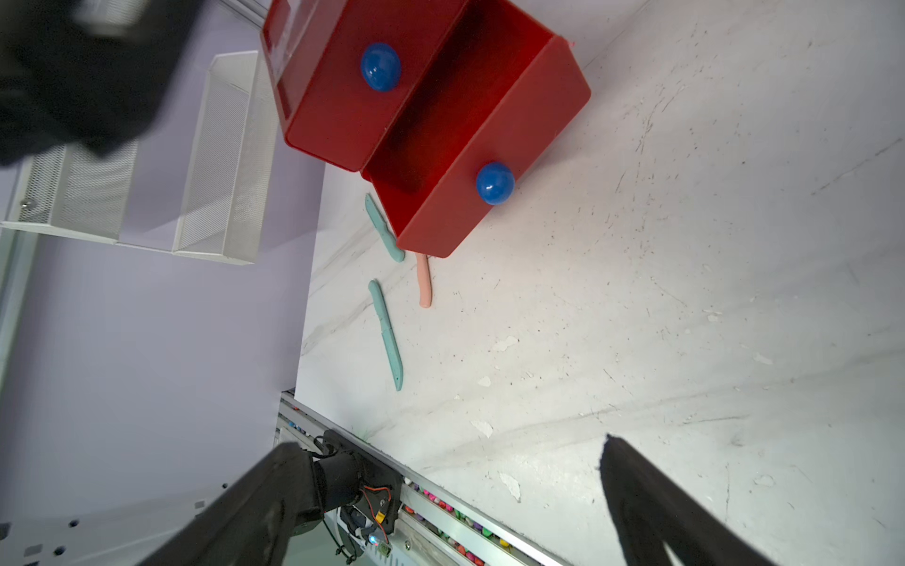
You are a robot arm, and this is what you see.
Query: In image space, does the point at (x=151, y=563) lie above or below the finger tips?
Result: Below.
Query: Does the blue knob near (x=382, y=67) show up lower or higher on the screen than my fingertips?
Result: Higher.
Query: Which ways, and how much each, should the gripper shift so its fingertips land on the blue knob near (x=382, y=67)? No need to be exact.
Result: Left: 5 cm / up: 11 cm / forward: 22 cm.
